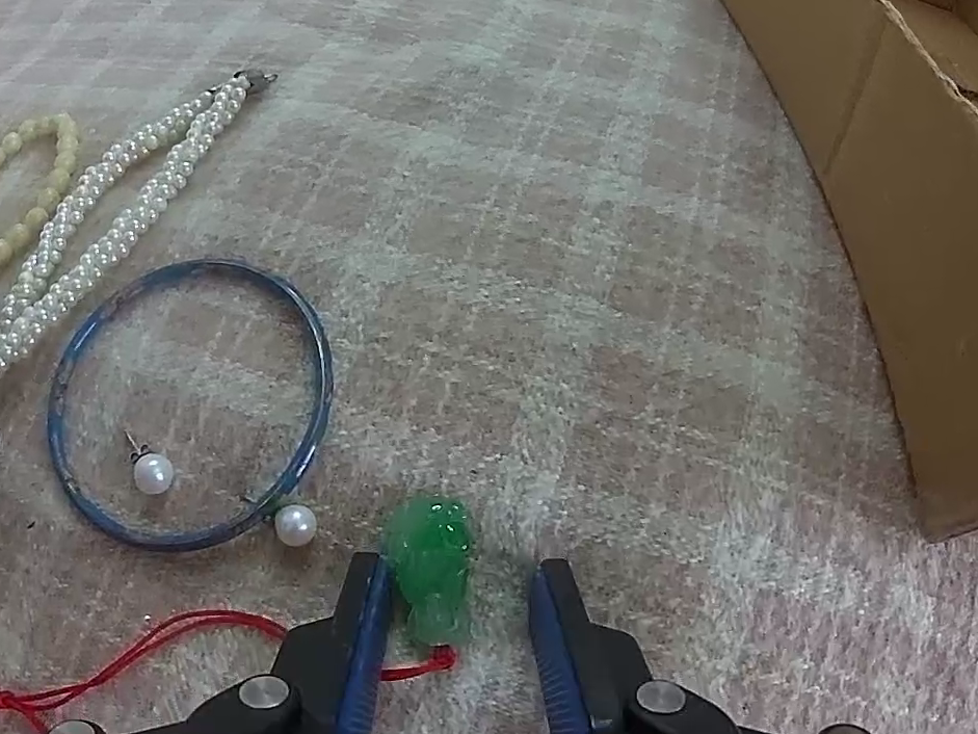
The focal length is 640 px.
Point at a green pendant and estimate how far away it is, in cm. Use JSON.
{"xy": [434, 564], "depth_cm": 11.3}
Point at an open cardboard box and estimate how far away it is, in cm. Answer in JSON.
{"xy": [966, 203], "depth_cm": 8.7}
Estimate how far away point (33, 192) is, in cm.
16.1
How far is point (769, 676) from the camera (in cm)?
10.8
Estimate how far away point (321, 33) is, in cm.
17.9
